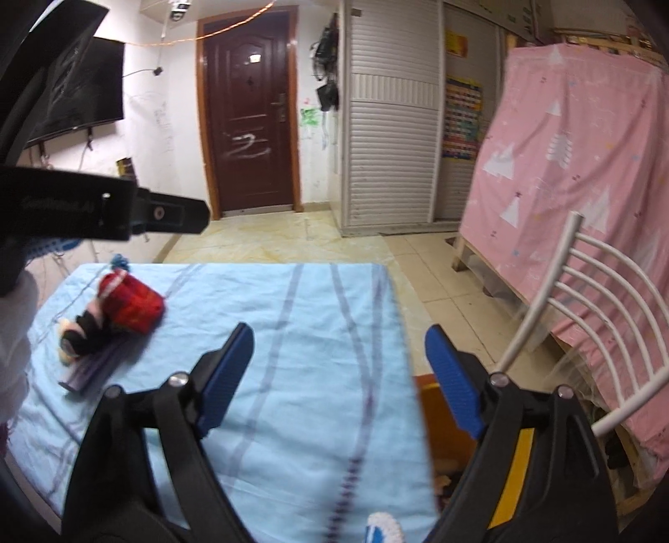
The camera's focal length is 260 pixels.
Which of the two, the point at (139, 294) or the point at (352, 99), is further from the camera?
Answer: the point at (352, 99)
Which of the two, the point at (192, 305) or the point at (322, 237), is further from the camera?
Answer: the point at (322, 237)
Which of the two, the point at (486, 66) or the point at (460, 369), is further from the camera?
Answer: the point at (486, 66)
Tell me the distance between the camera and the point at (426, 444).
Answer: 14.7 cm
